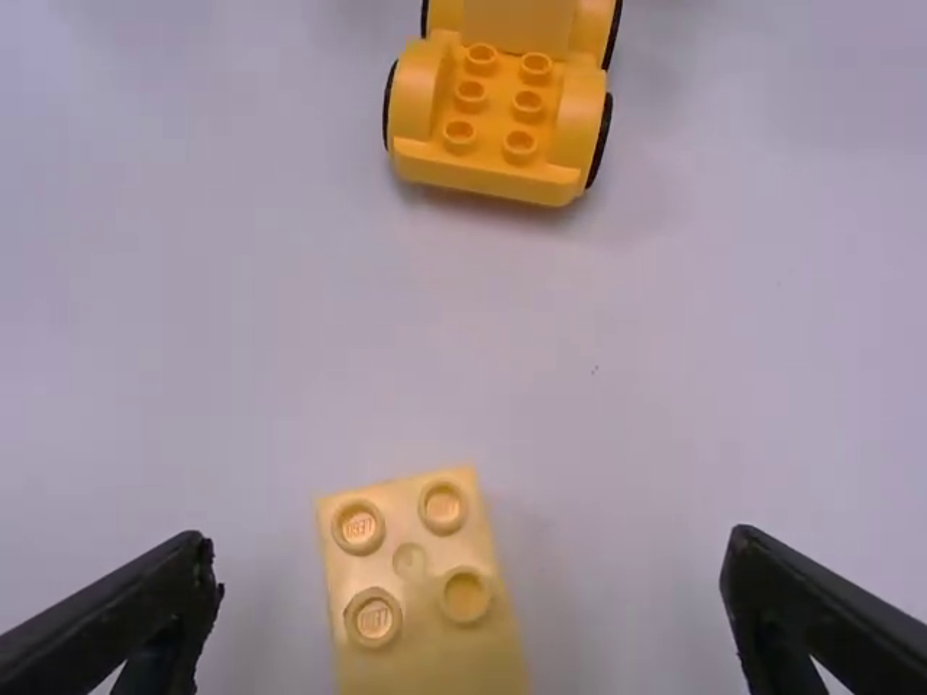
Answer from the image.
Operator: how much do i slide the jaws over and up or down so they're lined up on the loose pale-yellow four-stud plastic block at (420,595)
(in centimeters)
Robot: Go 1 cm left and 1 cm down.
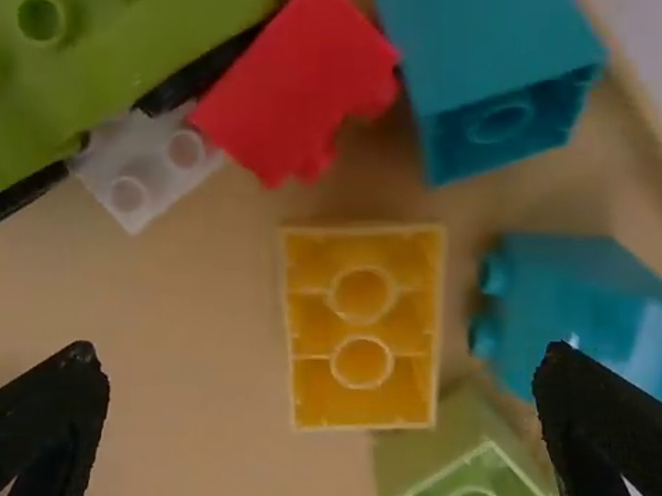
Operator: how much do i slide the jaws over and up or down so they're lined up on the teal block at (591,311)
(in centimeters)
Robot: Go 5 cm right and 0 cm up.
